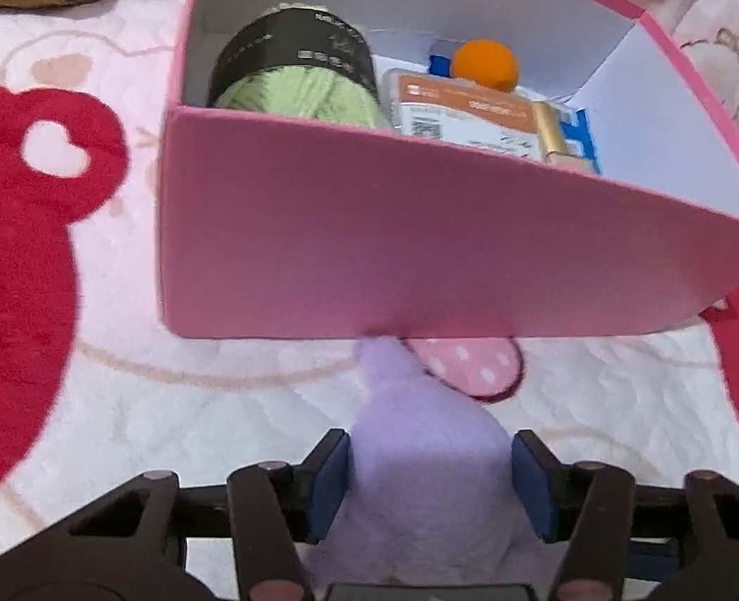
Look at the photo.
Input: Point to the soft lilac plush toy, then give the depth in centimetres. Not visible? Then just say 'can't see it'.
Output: (430, 469), 14.4 centimetres
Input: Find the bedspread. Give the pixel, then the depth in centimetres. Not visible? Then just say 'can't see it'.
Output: (177, 392), 16.7 centimetres
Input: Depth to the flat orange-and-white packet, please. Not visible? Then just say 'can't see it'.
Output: around 24.1 centimetres
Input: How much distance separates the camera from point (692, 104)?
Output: around 26.1 centimetres
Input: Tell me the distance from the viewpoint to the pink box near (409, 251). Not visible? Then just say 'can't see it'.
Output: around 15.3 centimetres
